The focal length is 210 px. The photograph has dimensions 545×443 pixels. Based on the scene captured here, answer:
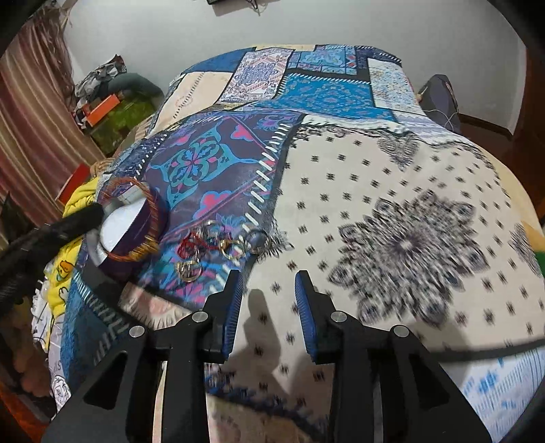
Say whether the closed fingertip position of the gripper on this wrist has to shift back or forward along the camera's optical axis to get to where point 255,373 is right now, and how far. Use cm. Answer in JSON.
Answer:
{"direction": "back", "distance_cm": 2.0}

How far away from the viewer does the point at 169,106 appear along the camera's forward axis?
49.7 cm

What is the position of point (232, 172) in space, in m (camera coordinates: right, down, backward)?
(-0.032, -0.050, -0.195)

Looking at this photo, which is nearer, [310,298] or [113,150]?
[310,298]

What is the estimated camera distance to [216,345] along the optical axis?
2.60 inches

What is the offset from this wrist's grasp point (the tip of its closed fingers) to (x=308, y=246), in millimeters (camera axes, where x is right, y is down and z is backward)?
(31, -20, -27)

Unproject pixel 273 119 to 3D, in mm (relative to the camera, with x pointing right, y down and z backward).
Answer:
(9, -129, -233)

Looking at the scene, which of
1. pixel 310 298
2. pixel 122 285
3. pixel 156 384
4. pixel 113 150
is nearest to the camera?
pixel 156 384

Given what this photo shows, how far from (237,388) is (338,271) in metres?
0.103

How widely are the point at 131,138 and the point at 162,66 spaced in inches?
30.12

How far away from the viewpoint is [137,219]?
0.160m

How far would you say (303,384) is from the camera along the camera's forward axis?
9.1cm

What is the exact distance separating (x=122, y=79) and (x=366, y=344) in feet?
6.067

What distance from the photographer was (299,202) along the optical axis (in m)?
0.172

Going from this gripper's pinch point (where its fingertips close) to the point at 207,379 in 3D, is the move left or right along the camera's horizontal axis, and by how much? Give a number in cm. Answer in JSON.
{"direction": "left", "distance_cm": 3.9}

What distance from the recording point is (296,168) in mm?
181

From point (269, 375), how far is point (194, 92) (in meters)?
0.672

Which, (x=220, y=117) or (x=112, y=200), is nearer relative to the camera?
(x=112, y=200)

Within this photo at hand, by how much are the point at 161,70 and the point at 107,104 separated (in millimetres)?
493

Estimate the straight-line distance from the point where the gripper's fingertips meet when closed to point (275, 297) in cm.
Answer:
1.6

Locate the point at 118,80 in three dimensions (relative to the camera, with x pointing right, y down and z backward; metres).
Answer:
(-1.103, -1.086, -0.993)

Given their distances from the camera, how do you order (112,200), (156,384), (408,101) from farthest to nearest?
(408,101), (112,200), (156,384)

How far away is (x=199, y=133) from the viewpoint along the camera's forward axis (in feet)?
0.816

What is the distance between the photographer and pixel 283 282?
0.143 metres

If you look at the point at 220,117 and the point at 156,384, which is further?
the point at 220,117

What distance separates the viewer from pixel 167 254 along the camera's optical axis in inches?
7.01

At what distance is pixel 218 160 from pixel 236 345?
0.169m
